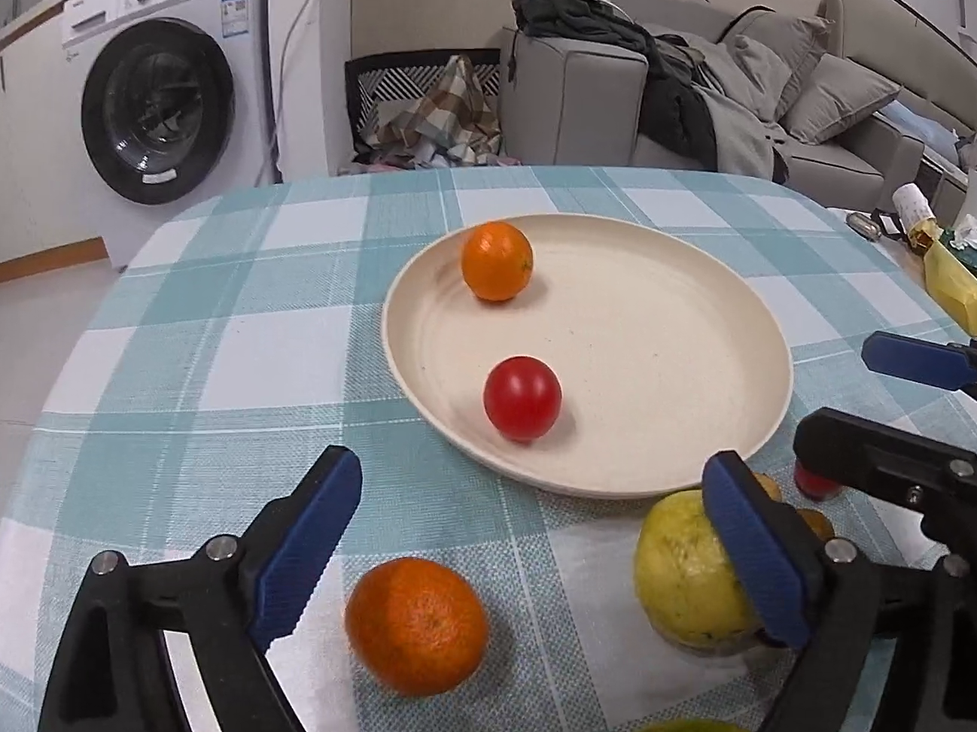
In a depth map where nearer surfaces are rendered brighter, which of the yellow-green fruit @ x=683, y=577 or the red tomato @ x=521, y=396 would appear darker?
The red tomato.
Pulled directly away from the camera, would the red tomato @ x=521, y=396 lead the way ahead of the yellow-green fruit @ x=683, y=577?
Yes.
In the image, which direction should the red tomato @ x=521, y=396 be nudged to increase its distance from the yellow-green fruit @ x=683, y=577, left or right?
Left.
